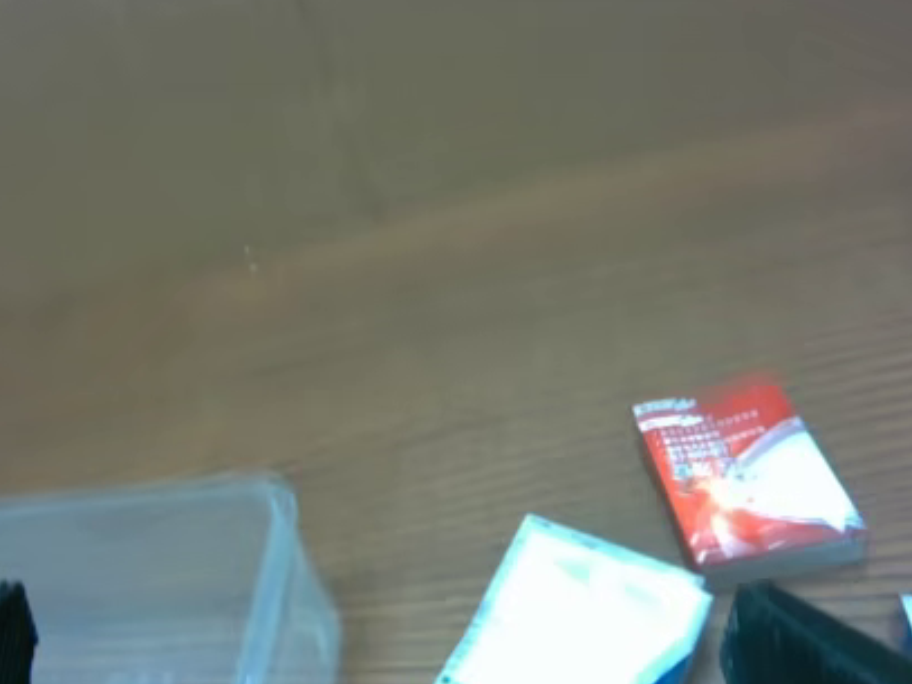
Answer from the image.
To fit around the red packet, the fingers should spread 7.0 cm.
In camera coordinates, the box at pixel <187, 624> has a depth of 40.3 cm.
